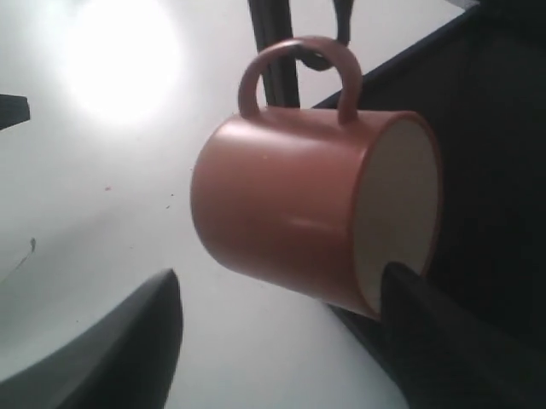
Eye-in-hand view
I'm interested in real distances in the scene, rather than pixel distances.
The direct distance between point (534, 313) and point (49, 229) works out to 0.43 m.
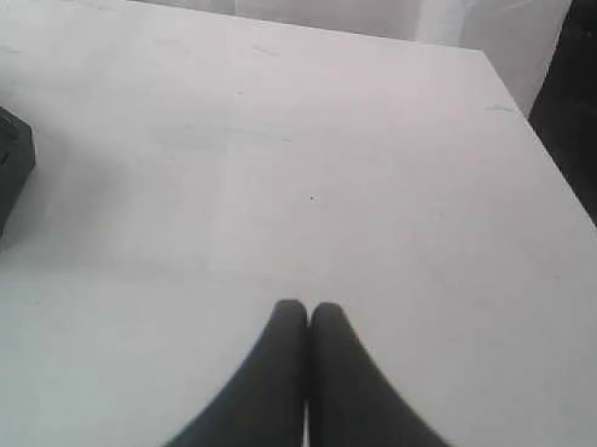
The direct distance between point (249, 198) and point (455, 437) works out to 0.21 m.
